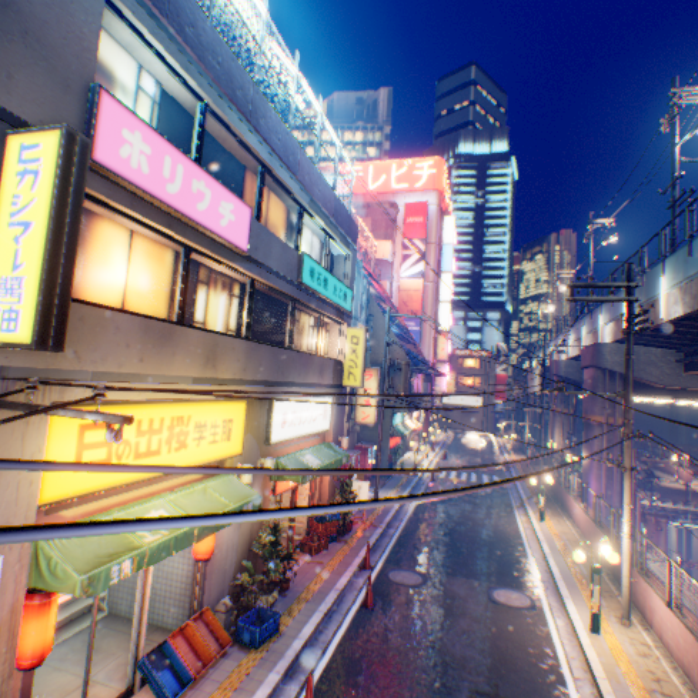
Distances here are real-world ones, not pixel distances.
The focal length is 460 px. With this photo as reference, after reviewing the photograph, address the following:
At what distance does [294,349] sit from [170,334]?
7.54 m

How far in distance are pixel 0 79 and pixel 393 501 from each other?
636 cm

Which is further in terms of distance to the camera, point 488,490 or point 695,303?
point 488,490

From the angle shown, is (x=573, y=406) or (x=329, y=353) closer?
(x=329, y=353)

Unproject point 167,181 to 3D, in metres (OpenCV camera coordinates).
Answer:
(-3.14, -2.89, 7.72)

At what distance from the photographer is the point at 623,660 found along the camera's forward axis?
11.0 meters

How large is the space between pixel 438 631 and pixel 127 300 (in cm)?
1093

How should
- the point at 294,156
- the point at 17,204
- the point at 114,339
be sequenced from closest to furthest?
the point at 17,204 → the point at 114,339 → the point at 294,156

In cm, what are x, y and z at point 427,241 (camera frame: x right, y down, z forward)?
(896, -1242, 5271)

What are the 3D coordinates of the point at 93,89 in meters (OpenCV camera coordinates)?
(-3.62, -3.67, 6.25)

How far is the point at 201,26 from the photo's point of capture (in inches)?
337

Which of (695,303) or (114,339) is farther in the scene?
(695,303)

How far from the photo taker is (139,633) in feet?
27.8

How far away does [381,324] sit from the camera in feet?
103

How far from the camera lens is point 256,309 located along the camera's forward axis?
12809 millimetres

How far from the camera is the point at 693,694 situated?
993cm

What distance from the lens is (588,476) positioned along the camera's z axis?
2702 centimetres

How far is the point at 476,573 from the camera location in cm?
1596

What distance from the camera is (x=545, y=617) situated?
13228 millimetres

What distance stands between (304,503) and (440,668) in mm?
8294

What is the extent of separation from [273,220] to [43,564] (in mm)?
10190

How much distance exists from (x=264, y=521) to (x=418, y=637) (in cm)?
493

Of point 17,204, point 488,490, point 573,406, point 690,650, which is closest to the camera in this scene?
point 17,204
